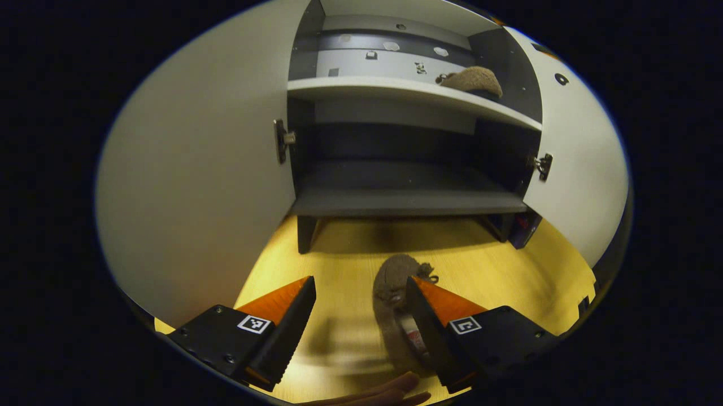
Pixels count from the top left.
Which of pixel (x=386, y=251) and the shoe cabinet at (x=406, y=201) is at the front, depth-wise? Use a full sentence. Between the shoe cabinet at (x=406, y=201) and pixel (x=386, y=251), the nearer to the camera turns out to be the shoe cabinet at (x=406, y=201).
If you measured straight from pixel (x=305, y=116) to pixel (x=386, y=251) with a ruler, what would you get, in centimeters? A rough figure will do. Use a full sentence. The 3D distance between pixel (x=305, y=116) and pixel (x=386, y=251) comes to 36 centimeters.
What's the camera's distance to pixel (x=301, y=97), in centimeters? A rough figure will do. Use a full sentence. From the viewpoint of this photo, pixel (x=301, y=97) is 27 centimeters away.
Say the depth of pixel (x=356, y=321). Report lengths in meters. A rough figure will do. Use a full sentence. The z-distance from the camera to pixel (x=356, y=321) is 0.21 meters.
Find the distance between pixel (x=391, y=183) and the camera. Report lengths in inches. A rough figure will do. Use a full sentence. Pixel (x=391, y=183) lies at roughly 14 inches from the camera.
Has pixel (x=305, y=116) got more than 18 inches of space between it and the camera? no
